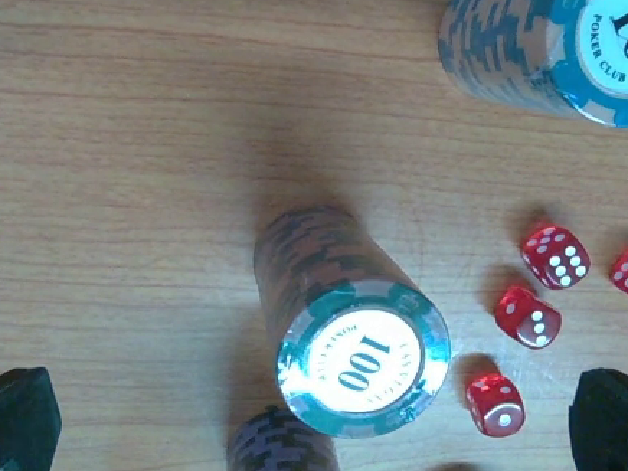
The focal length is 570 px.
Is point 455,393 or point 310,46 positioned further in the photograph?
point 455,393

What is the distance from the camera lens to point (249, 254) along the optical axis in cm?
18.7

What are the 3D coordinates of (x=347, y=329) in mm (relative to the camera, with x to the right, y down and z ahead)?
(7, 20, 123)

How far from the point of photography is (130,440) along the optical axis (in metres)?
0.201

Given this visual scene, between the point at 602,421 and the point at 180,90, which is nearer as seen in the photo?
the point at 602,421

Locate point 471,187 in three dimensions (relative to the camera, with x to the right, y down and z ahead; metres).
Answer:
(0.053, -0.016, 0.190)

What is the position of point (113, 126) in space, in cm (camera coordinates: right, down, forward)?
(-6.1, -3.3, 16.9)

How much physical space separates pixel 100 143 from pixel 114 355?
7.1cm

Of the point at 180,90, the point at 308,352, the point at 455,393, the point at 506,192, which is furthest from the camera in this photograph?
the point at 455,393

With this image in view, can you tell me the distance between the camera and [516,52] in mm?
124

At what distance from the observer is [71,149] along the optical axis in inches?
6.66

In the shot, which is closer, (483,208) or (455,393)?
(483,208)

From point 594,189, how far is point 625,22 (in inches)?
3.76

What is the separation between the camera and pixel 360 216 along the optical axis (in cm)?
18.8

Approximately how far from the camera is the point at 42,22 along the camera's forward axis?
0.158 m

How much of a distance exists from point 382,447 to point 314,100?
13.1 centimetres

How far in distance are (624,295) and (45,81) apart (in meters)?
0.212

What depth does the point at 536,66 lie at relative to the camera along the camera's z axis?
11.7 centimetres

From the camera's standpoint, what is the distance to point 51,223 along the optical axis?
0.175 meters

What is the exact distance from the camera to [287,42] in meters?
0.168

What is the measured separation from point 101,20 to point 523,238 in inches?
6.08

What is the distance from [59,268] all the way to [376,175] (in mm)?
106

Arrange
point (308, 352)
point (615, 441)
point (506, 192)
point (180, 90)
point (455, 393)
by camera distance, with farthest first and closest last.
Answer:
point (455, 393)
point (506, 192)
point (180, 90)
point (308, 352)
point (615, 441)
